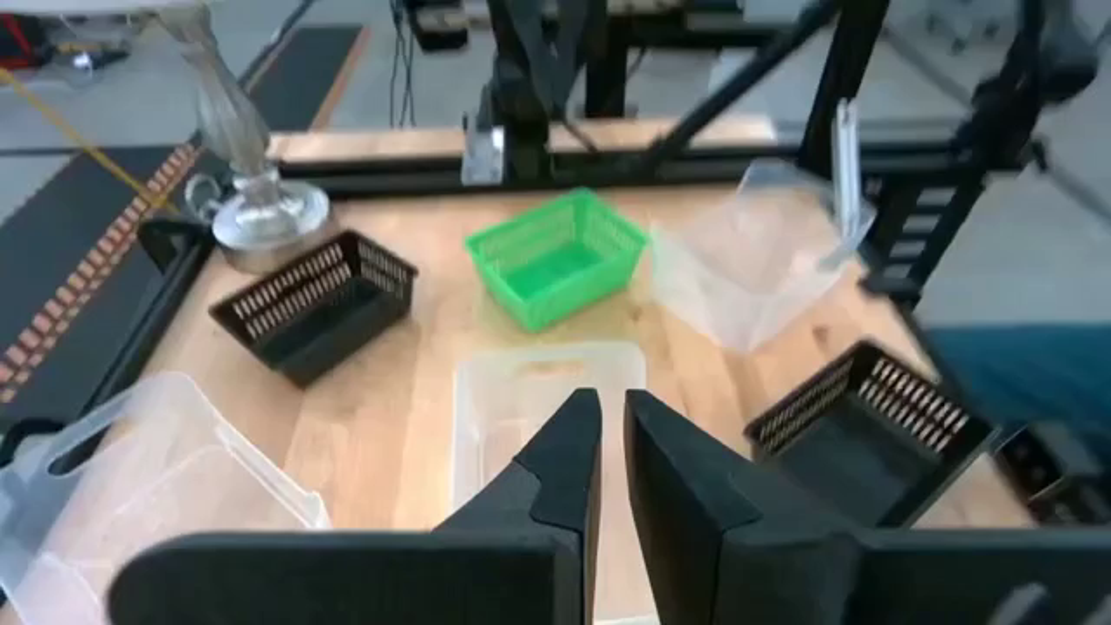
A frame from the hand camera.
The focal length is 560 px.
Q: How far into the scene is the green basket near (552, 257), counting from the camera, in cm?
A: The green basket near (552, 257) sits about 62.2 cm away.
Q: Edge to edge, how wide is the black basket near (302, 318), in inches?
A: My estimate is 6.2 in.
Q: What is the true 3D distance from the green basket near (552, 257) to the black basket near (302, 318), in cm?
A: I'd say 26.4 cm.
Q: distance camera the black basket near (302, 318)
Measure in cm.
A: About 55.4 cm.
